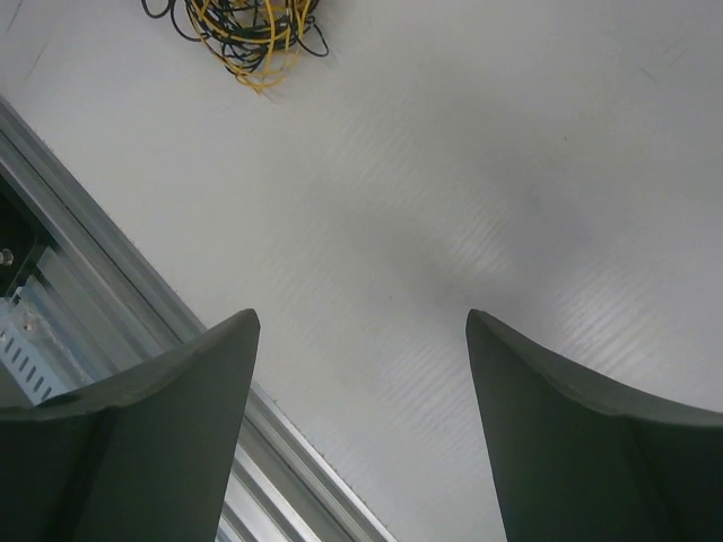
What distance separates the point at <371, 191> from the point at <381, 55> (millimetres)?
75
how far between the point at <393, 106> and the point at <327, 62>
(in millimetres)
50
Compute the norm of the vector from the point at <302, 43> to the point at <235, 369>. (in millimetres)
207
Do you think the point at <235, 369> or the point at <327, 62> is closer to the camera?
point at <235, 369>
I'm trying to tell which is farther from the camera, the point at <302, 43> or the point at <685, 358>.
point at <302, 43>
